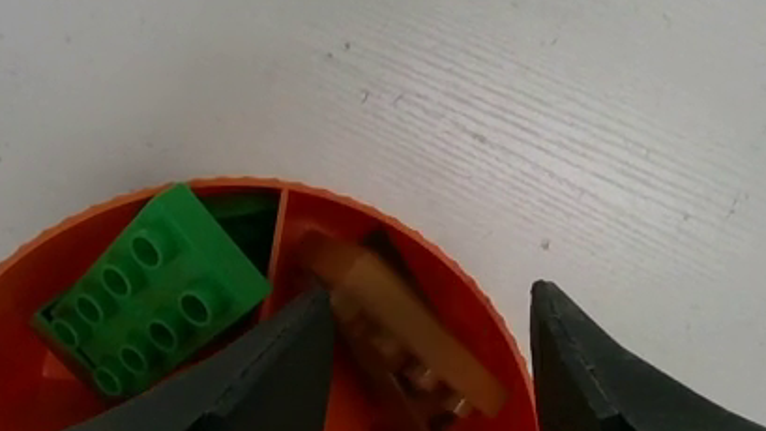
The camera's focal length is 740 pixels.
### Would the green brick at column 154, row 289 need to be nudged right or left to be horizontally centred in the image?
right

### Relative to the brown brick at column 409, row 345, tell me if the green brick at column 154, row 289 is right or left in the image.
left

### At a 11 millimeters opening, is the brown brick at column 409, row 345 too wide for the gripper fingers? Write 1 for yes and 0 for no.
1

